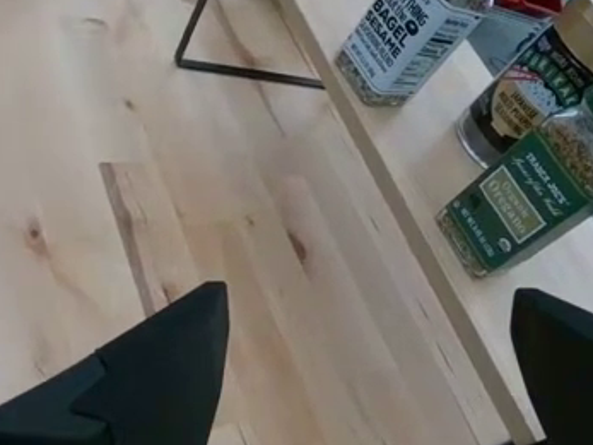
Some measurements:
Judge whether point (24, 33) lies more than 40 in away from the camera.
no
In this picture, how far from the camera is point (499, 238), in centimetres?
26.5 cm
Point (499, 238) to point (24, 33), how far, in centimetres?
37.9 cm
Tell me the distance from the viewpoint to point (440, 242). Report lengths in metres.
0.286 m
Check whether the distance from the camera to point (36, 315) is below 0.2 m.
no
